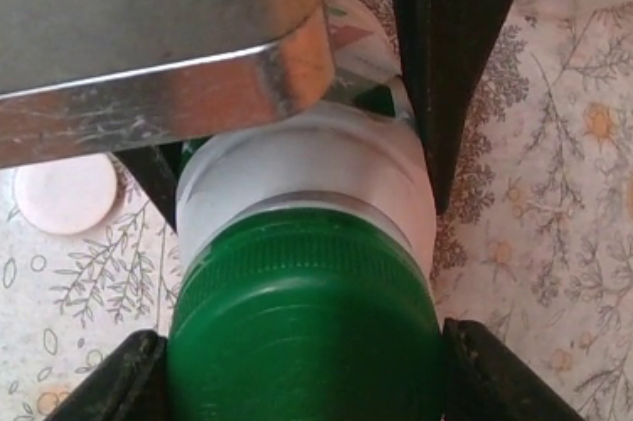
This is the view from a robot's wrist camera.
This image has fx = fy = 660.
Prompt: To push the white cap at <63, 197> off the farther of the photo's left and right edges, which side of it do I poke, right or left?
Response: left

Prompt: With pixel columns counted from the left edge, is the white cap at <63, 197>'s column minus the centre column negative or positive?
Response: negative

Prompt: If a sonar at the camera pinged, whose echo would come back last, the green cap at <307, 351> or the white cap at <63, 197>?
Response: the white cap

